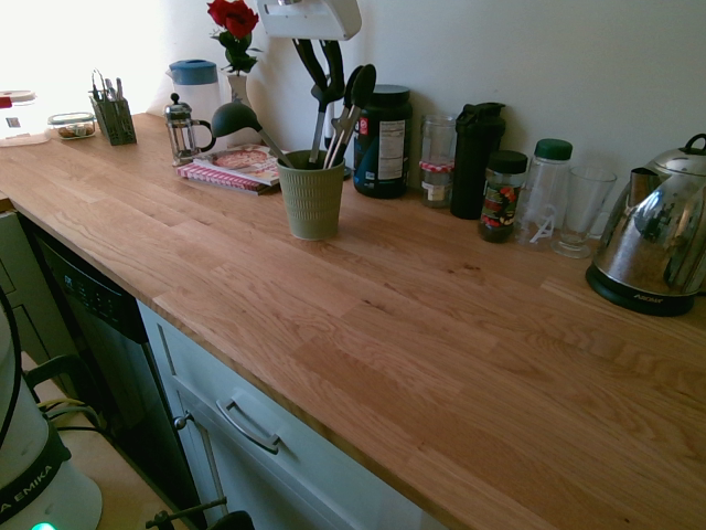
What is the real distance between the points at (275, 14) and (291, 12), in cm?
4.1
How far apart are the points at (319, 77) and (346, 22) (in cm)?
14.7
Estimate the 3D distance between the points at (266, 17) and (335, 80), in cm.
14.9
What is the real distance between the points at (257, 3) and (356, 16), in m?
0.190
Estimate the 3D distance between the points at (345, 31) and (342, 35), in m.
0.011
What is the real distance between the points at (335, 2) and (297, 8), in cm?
8.9
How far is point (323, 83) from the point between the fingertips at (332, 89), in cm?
1.9
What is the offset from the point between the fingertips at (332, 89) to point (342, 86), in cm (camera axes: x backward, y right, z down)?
1.3, 1.8, -0.1
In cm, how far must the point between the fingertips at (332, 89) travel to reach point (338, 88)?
2.2
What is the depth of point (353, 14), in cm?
61.5
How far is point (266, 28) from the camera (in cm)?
72.9
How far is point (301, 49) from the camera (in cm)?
72.0
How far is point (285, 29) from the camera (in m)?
0.700
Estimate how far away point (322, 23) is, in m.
0.636
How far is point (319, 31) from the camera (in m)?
0.652
